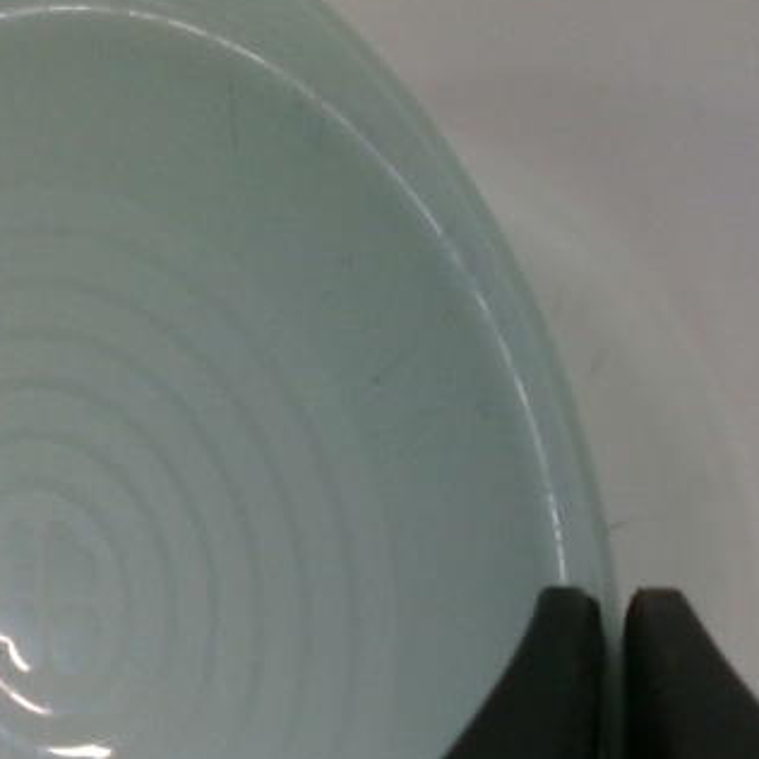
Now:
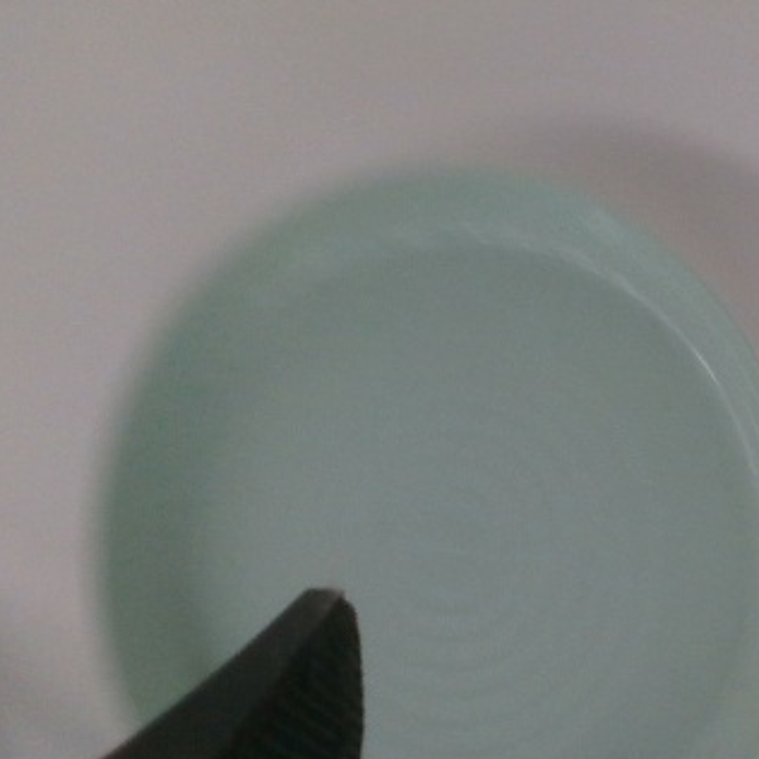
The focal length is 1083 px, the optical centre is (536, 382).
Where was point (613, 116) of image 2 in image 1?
[445, 6]
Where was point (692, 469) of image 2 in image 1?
[592, 443]
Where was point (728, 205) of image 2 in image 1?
[599, 98]
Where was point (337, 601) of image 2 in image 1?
on the gripper
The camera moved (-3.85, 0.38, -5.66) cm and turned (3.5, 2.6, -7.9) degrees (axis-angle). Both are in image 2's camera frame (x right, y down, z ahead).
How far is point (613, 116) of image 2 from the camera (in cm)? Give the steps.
Match in image 1: (445, 6)
Lens distortion: small
With the camera's turn undone = (445, 6) rotated by (-3.5, -2.6, 7.9) degrees = (445, 65)
Shift in x = 445 - 613 = -168 px
Pixels from centre = 445 - 536 = -91 px
Depth = (focal length * move right - pixels from centre * move ahead) / shift = (1083 * (-3.85) - (-91) * (-5.66)) / (-168) = (-4169.55 - 515.06) / (-168) = -4684.61 / (-168) = 27.9 cm
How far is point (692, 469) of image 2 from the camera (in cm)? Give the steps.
Match in image 1: (592, 443)
Lens distortion: small
With the camera's turn undone = (592, 443) rotated by (-3.5, -2.6, 7.9) degrees = (530, 513)
Shift in x = 530 - 692 = -162 px
Pixels from centre = 530 - 536 = -6 px
Depth = (focal length * move right - pixels from centre * move ahead) / shift = (1083 * (-3.85) - (-6) * (-5.66)) / (-162) = (-4169.55 - 33.96) / (-162) = -4203.51 / (-162) = 25.9 cm
